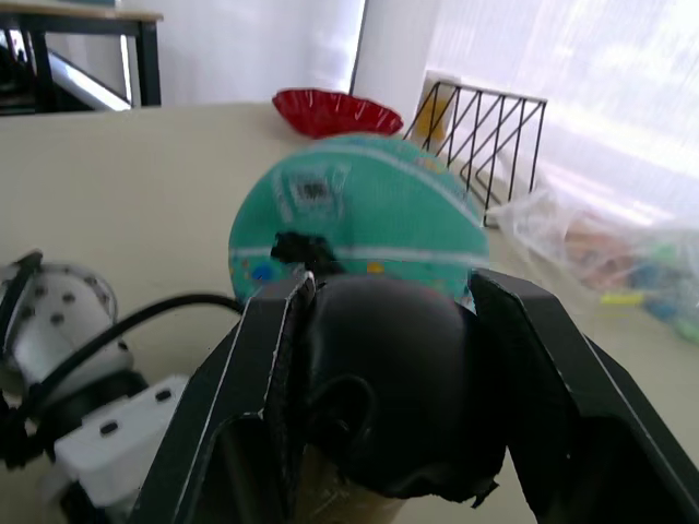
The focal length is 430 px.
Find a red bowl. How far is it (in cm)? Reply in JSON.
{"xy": [333, 110], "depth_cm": 88.1}
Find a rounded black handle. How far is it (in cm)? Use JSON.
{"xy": [387, 382], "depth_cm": 6.6}
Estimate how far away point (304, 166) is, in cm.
23.8
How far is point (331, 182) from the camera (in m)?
0.228
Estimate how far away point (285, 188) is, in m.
0.248
